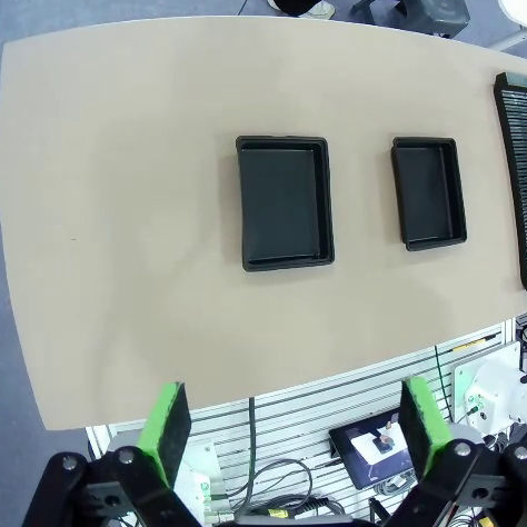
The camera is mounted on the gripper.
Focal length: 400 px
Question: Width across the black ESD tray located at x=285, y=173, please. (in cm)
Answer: 12.9

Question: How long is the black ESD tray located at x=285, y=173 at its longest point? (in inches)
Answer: 7.4

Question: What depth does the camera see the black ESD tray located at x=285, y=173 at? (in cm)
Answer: 58.7

